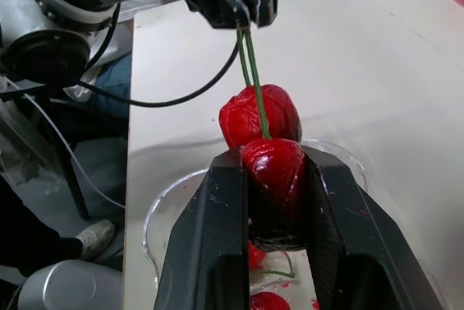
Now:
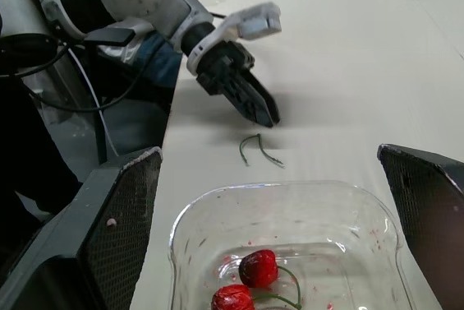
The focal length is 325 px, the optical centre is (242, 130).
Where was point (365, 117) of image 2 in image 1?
[317, 86]
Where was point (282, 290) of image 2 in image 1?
[274, 265]
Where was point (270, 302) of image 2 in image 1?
[264, 280]
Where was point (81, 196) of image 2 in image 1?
on the gripper
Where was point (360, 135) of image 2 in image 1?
[316, 103]
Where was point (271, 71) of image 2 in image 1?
[220, 67]
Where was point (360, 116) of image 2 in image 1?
[313, 86]
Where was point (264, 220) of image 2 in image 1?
hidden
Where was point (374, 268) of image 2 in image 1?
hidden
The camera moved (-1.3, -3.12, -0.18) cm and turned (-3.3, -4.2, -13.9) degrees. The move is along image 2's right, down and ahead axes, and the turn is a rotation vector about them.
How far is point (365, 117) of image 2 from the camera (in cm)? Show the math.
In image 1: (317, 86)
Lens distortion: small
With the camera's turn undone = (317, 86) rotated by (3.3, 4.2, 13.9) degrees = (354, 89)
Parallax in y = 89 - 117 = -28 px
Pixels from centre = 89 - 130 = -41 px
Depth = (focal length * move down - pixels from centre * move ahead) / parallax = (325 * (-3.12) - (-41) * (-0.18)) / (-28) = (-1014 - 7.38) / (-28) = -1021.38 / (-28) = 36.5 cm
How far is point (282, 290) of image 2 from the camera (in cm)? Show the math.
In image 1: (274, 265)
Lens distortion: small
With the camera's turn undone = (274, 265) rotated by (3.3, 4.2, 13.9) degrees = (266, 251)
Parallax in y = 251 - 290 = -39 px
Pixels from centre = 251 - 130 = 121 px
Depth = (focal length * move down - pixels from centre * move ahead) / parallax = (325 * (-3.12) - 121 * (-0.18)) / (-39) = (-1014 - (-21.78)) / (-39) = -992.22 / (-39) = 25.4 cm
